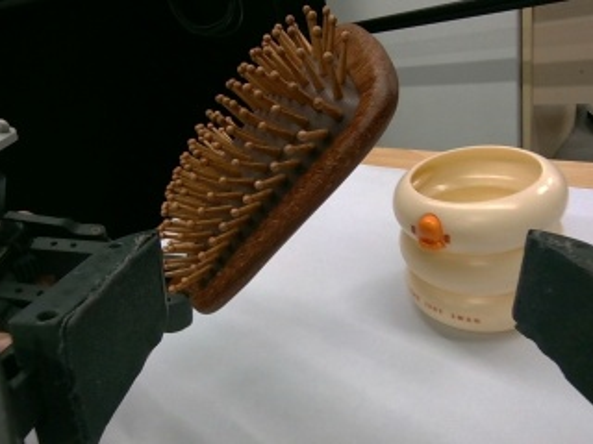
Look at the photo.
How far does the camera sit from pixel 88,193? The depth at pixel 88,193 is 50.6 inches.
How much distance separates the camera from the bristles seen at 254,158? The image puts the bristles seen at 254,158 at a depth of 6.3 inches.
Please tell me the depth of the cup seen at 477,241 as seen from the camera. From the viewpoint of this photo, the cup seen at 477,241 is 8.8 inches away.
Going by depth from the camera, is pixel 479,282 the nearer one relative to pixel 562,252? No
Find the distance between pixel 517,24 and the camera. The range from the camera to pixel 517,24 is 47.6 inches.
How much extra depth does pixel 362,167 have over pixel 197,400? Depth-wise, pixel 362,167 exceeds pixel 197,400 by 10.4 inches.
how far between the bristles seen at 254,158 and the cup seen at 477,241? The actual distance between the bristles seen at 254,158 and the cup seen at 477,241 is close to 5.5 inches.
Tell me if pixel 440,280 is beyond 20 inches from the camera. No
